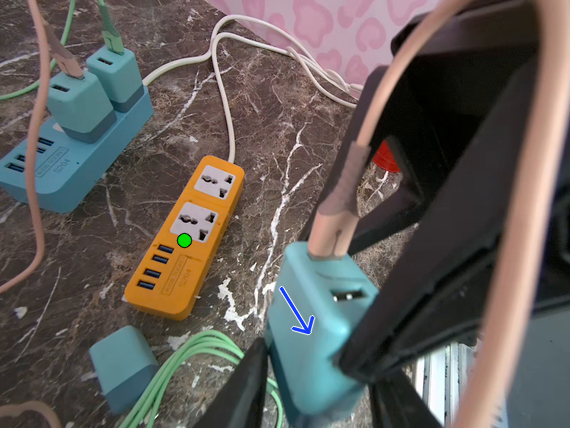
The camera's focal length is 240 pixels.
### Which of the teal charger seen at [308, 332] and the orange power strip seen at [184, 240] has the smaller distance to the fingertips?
the teal charger

